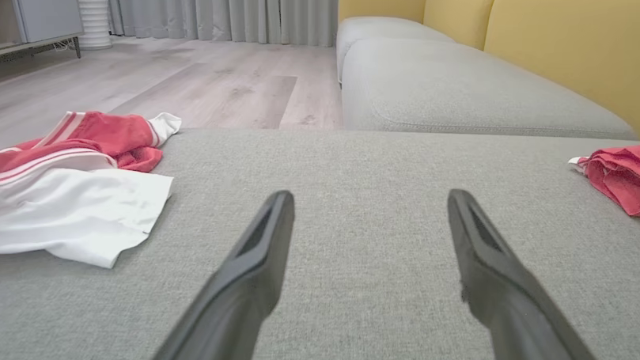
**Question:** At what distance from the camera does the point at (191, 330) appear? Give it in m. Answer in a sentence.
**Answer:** The distance from the camera to the point at (191, 330) is 0.067 metres.

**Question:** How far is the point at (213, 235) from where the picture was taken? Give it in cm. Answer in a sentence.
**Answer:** Along the camera's viewing axis, the point at (213, 235) is 29.5 centimetres out.

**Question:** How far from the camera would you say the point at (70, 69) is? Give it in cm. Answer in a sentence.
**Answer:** From the lens, the point at (70, 69) is about 243.8 centimetres away.

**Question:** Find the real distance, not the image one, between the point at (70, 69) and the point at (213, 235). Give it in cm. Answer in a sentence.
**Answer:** The vector from the point at (70, 69) to the point at (213, 235) has a length of 264.9 centimetres.

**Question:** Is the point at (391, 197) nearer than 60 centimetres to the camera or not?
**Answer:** yes

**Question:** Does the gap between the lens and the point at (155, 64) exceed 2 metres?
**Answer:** yes

